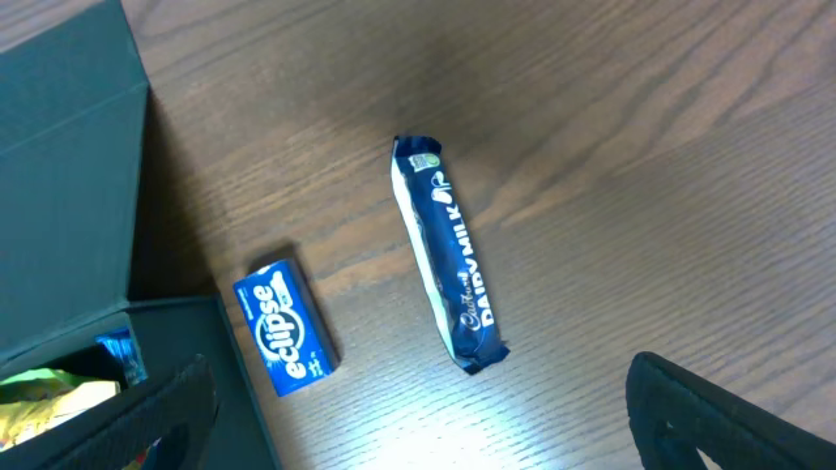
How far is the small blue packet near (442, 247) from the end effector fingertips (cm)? I estimate 15.8 centimeters.
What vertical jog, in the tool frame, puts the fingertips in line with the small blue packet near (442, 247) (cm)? The gripper should go 4.0 centimeters down.
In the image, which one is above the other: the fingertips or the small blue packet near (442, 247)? The small blue packet near (442, 247) appears above the fingertips in the image.
